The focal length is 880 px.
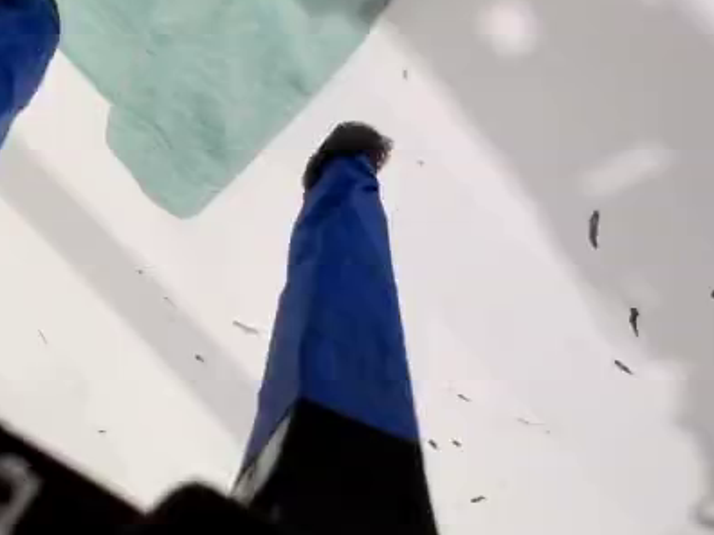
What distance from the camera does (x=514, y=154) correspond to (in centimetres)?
22.1

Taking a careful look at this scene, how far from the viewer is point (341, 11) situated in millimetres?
217

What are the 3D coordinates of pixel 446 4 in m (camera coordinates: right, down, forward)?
(0.021, -0.062, 0.205)

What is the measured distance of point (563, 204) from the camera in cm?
22.4

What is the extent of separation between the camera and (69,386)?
0.38 m

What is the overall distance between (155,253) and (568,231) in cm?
14.9

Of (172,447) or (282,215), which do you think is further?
(172,447)

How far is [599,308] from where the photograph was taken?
9.40 inches

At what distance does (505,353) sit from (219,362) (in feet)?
0.38

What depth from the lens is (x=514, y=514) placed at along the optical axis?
301 millimetres

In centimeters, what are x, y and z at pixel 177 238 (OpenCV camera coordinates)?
(-6.1, -1.0, 29.9)

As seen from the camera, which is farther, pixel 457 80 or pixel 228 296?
pixel 228 296

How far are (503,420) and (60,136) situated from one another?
172 millimetres

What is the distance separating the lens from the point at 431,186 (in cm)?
23.7

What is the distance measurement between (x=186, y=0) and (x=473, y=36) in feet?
0.27

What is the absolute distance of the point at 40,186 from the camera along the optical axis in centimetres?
31.5

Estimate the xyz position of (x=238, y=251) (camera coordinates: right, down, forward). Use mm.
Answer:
(-39, -5, 287)

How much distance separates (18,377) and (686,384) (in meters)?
0.29

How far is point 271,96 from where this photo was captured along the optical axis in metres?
0.24

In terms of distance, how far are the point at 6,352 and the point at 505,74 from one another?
278 millimetres
